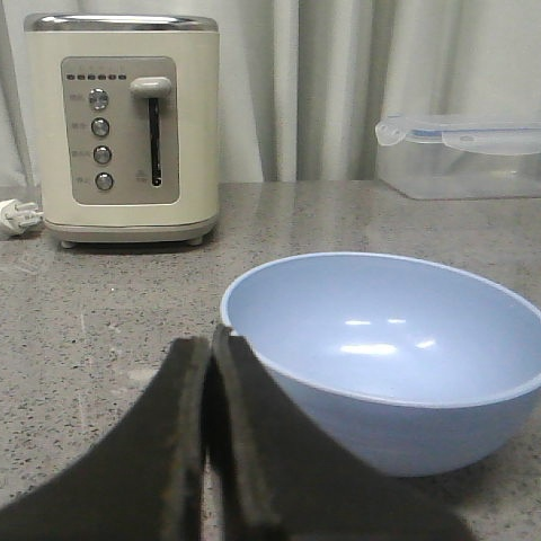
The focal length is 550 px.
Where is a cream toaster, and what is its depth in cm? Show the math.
Pixel: (123, 129)
Edges: (36, 130), (218, 130)
Span in pixels = 218 − 36 = 182 px
True span ≈ 14.0 cm
Distance from the camera = focal length × true span ÷ span in pixels = 550 × 14.0 ÷ 182 = 42.3 cm
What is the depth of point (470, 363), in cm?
26.2
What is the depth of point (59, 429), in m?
0.250
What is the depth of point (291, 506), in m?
0.060
